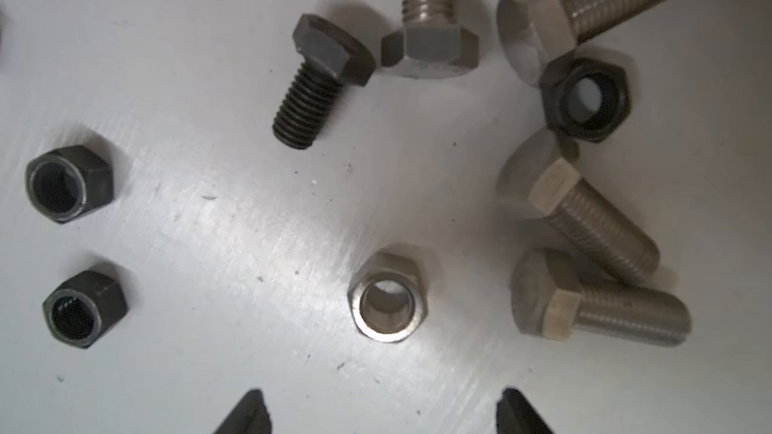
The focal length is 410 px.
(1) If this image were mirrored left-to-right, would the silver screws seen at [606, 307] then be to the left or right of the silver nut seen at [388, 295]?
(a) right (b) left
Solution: b
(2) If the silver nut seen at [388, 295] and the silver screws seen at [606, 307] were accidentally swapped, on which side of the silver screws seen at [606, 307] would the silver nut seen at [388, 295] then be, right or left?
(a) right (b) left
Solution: a
